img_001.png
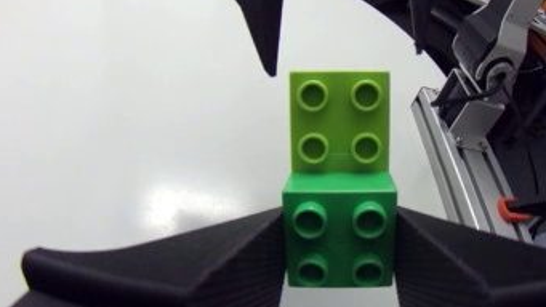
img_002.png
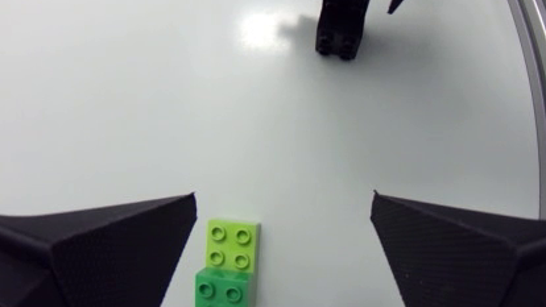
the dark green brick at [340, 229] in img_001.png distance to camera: 10 centimeters
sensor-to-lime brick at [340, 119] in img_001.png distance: 11 centimeters
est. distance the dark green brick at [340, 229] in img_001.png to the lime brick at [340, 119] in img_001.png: 3 centimeters
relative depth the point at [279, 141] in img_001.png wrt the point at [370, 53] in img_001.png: -19 centimeters
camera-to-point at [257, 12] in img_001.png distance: 18 centimeters
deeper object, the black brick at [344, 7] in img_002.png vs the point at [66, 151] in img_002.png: the point at [66, 151] in img_002.png
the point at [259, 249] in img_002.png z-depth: 20 centimeters
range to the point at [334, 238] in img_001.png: 10 centimeters
